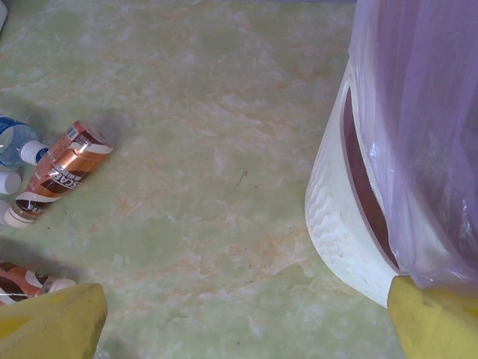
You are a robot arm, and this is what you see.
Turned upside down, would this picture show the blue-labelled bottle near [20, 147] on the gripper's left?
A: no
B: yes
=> A: no
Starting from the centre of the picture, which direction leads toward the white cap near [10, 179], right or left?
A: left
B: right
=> A: left
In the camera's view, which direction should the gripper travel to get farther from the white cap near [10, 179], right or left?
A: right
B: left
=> A: right
